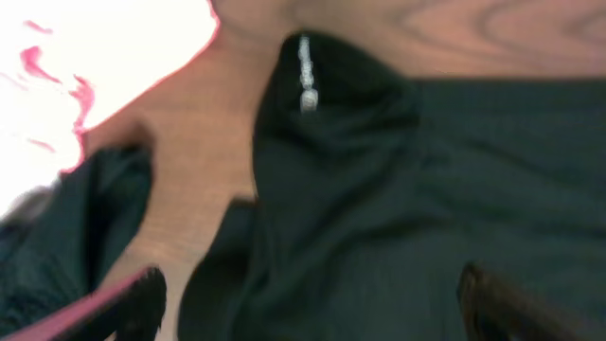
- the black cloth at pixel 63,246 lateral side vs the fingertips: left
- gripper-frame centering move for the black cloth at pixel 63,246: 17.9 centimetres to the left / 7.8 centimetres down
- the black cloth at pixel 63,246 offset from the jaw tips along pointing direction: 10.7 centimetres
